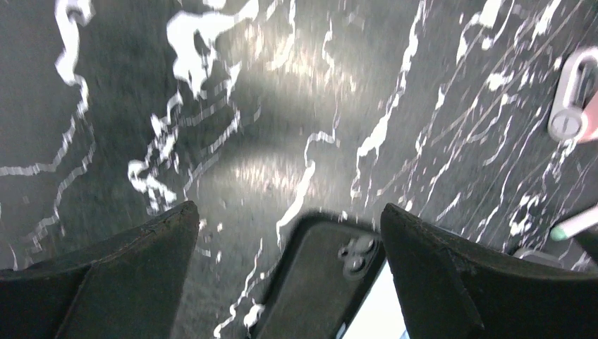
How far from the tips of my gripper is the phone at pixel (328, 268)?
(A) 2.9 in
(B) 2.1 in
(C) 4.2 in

C

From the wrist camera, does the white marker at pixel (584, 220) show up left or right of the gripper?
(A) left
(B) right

B

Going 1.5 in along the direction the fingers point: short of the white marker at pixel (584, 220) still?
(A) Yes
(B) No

A

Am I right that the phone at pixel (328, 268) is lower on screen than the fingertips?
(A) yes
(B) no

A

